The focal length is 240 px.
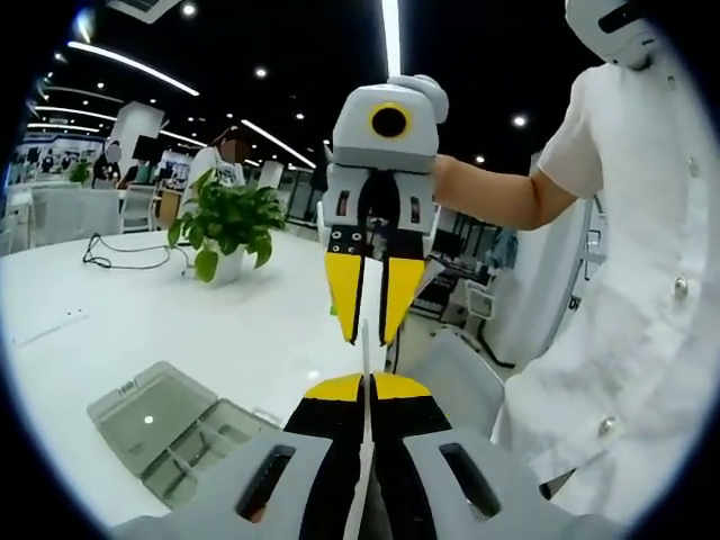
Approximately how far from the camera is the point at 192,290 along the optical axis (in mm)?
496

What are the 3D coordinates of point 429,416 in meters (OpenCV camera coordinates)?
(0.022, 0.050, 0.067)

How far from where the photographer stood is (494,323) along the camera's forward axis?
2340mm

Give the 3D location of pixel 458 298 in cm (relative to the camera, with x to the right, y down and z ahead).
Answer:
(111.6, 35.6, 268.4)

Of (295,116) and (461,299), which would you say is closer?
(461,299)

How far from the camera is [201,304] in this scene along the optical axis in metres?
0.458

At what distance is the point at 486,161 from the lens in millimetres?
3713

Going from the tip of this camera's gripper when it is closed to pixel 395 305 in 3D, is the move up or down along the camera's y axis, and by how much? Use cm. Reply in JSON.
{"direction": "up", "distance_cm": 4.0}

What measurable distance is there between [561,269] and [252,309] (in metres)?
2.238

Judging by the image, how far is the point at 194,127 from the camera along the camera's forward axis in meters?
3.812

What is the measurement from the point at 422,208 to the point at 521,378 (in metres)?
0.188

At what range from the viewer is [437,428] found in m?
0.060

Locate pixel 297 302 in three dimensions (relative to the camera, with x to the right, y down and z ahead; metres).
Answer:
(-0.197, 0.096, 0.665)

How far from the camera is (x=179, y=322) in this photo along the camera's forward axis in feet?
1.175

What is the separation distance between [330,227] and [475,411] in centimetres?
25.1

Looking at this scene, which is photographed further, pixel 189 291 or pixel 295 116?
pixel 295 116

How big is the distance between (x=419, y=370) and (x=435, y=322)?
2758 millimetres

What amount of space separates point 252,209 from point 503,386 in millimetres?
646

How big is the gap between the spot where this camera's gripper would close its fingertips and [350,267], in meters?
0.063

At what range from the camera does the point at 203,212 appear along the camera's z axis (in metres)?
0.519

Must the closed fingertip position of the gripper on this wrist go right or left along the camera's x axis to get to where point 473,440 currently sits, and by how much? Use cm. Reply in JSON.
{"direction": "right", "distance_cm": 2.8}

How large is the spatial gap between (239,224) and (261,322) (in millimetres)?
262

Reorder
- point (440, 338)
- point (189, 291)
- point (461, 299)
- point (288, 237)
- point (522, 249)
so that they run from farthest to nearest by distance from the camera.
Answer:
point (461, 299) > point (522, 249) > point (288, 237) > point (189, 291) > point (440, 338)

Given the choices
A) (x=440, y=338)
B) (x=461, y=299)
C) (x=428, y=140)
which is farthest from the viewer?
(x=461, y=299)

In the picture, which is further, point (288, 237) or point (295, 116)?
point (295, 116)

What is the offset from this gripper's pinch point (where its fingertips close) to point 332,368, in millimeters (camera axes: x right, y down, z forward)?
(-66, 128, 300)

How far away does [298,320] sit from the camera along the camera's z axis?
56.2cm
